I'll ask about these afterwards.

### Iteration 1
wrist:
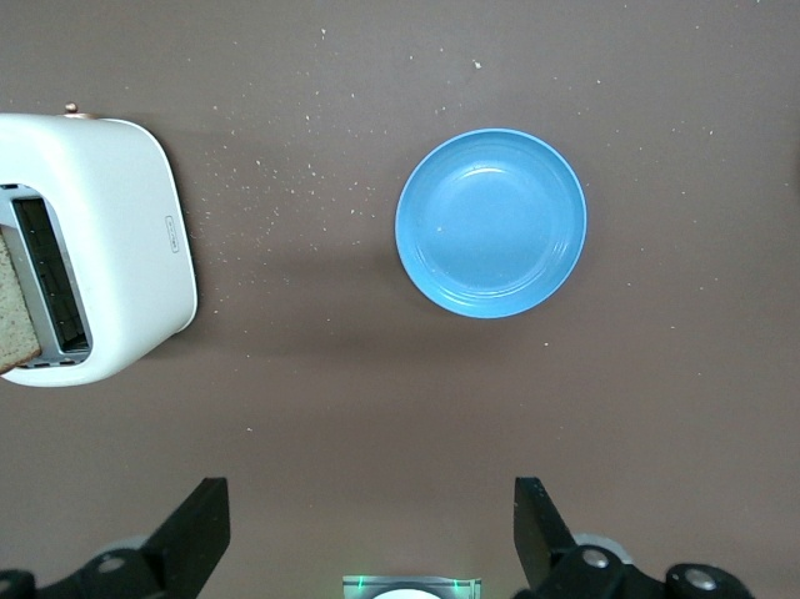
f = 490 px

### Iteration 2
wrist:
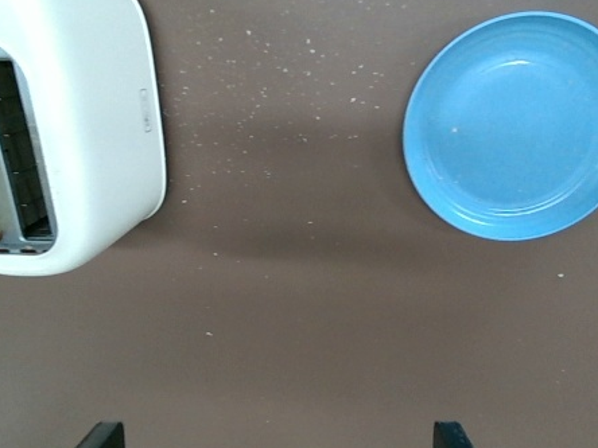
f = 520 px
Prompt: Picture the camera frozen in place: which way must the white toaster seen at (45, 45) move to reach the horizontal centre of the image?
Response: right

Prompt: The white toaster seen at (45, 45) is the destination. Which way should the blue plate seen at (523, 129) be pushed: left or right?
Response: left

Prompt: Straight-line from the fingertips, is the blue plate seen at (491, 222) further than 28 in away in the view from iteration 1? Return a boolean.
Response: false

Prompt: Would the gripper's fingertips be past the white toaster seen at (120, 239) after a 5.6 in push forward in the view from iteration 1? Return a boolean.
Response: false

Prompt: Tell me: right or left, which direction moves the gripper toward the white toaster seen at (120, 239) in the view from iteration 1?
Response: left

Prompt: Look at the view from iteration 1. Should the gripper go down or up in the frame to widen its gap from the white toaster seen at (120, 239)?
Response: down

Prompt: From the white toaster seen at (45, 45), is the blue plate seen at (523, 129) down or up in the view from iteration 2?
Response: down

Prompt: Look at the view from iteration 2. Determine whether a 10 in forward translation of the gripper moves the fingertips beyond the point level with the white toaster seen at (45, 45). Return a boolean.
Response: true

